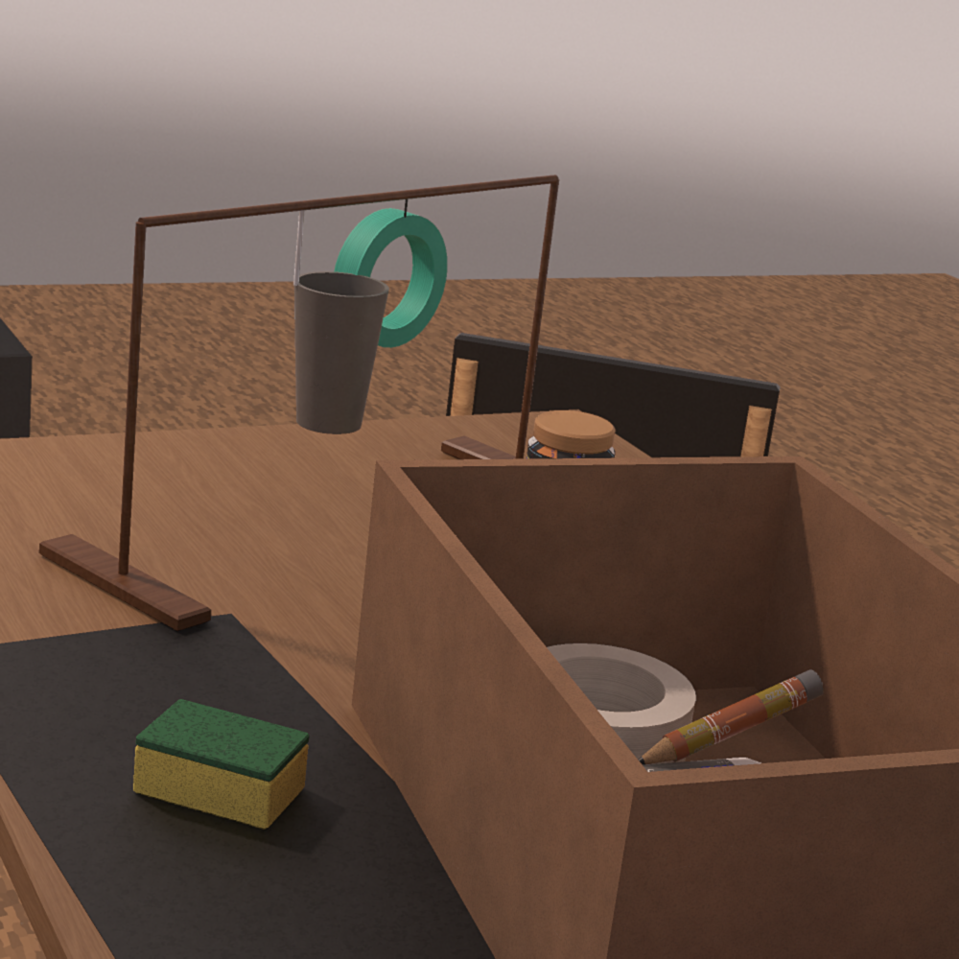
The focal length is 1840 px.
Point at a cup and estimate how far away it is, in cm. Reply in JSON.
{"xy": [336, 347], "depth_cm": 136.2}
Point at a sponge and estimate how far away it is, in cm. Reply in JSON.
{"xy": [221, 763], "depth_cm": 104.0}
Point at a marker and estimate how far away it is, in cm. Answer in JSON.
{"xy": [736, 718], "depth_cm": 107.5}
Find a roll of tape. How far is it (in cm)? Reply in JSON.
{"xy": [423, 274], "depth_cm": 148.5}
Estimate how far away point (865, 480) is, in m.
4.678
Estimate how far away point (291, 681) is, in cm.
122.2
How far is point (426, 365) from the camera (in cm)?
518.7
